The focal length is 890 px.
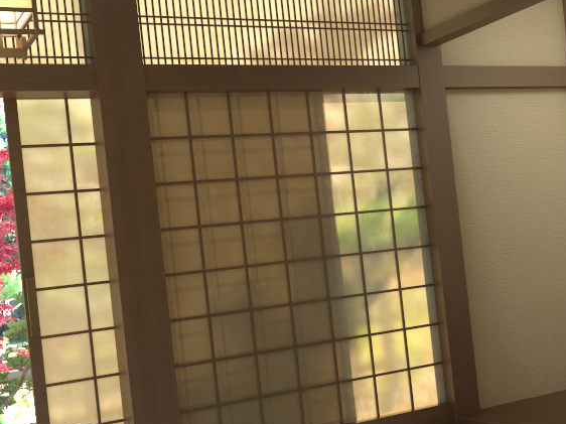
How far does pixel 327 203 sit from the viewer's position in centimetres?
537

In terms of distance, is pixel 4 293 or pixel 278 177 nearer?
pixel 278 177

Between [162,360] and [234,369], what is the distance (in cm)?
46

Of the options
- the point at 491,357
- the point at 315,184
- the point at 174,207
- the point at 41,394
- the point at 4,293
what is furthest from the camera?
the point at 4,293

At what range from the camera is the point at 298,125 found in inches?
210

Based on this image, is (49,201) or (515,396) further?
(515,396)

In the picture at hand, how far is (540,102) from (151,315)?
124 inches

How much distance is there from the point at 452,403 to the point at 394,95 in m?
1.98

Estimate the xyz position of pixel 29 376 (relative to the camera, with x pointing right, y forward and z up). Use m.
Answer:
(-1.97, 7.03, -1.28)

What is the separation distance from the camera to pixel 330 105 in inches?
214

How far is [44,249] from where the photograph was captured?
473cm

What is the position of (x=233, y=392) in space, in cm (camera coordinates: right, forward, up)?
(-28, 500, -101)

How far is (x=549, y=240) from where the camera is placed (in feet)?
19.9

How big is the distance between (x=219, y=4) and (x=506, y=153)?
2187 millimetres

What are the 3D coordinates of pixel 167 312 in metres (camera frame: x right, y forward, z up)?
(-0.61, 4.78, -0.54)

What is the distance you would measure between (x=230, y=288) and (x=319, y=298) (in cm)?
57

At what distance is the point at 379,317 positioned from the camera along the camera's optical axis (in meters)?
5.45

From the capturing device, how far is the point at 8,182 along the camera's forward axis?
10.7m

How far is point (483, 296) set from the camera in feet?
19.0

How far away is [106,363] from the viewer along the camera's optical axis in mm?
4818

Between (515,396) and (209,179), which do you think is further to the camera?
(515,396)

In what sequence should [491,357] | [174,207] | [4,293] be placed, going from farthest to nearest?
[4,293], [491,357], [174,207]

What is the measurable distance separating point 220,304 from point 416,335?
1.34 metres
